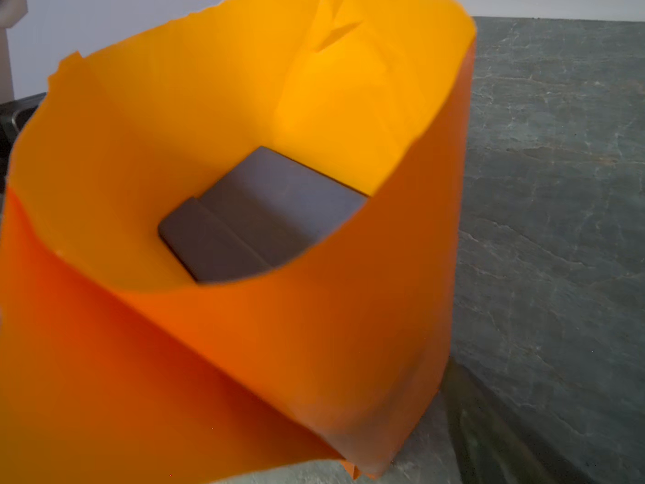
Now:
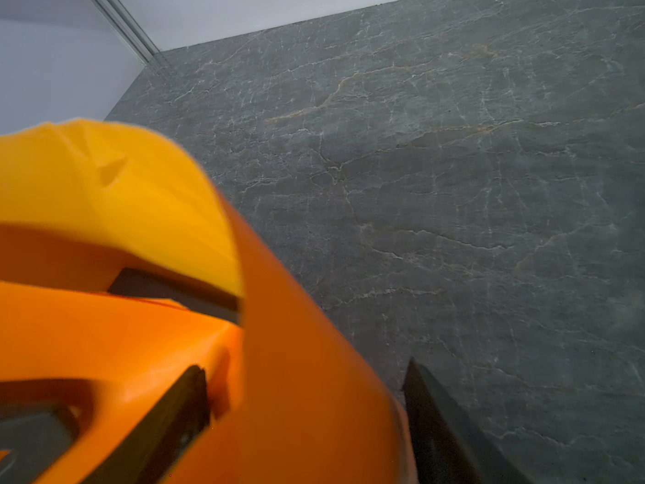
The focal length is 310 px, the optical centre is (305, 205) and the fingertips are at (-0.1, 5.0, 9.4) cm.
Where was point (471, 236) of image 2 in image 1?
[554, 246]
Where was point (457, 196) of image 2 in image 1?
[553, 209]
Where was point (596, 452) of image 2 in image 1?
[609, 451]
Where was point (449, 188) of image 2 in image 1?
[547, 199]
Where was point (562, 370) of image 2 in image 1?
[603, 380]
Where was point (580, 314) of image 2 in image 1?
[642, 344]
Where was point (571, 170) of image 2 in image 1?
out of view
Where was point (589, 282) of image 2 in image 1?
out of view
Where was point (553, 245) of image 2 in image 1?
[639, 281]
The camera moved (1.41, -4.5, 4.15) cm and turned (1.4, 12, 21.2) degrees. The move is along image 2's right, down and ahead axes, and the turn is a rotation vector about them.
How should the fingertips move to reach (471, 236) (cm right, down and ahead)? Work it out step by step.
Match in image 1: (554, 246)
Lens distortion: small
Corrected for the turn = (554, 246) rotated by (-1.4, -12, -21.2) degrees = (462, 178)
Parallax in y = 178 - 236 = -58 px
Pixels from centre = 178 - 205 = -27 px
Depth = (focal length * move down - pixels from centre * move ahead) / parallax = (310 * (-4.5) - (-27) * 4.15) / (-58) = (-1395 - (-112.05)) / (-58) = -1282.95 / (-58) = 22.1 cm
Right of the camera = (x - centre x) * depth / focal length = (471 - 305) * 22.1 / 310 = 11.8 cm
Down from the camera = (y - centre y) * depth / focal length = (236 - 205) * 22.1 / 310 = 2.2 cm
Offset = (right, down, depth) - fingertips = (11.8, 2.2, 22.1) - (-0.1, 5.0, 9.4) = (11.9, -2.8, 12.7) cm
Between the fingers? no
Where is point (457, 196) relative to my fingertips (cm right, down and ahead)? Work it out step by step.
Match in image 1: (553, 209)
Lens distortion: small
Corrected for the turn = (553, 209) rotated by (-1.4, -12, -21.2) degrees = (450, 148)
Parallax in y = 148 - 196 = -48 px
Pixels from centre = 148 - 205 = -57 px
Depth = (focal length * move down - pixels from centre * move ahead) / parallax = (310 * (-4.5) - (-57) * 4.15) / (-48) = (-1395 - (-236.55)) / (-48) = -1158.45 / (-48) = 24.1 cm
Right of the camera = (x - centre x) * depth / focal length = (457 - 305) * 24.1 / 310 = 11.8 cm
Down from the camera = (y - centre y) * depth / focal length = (196 - 205) * 24.1 / 310 = -0.7 cm
Offset = (right, down, depth) - fingertips = (11.8, -0.7, 24.1) - (-0.1, 5.0, 9.4) = (11.9, -5.7, 14.7) cm
Between the fingers? no
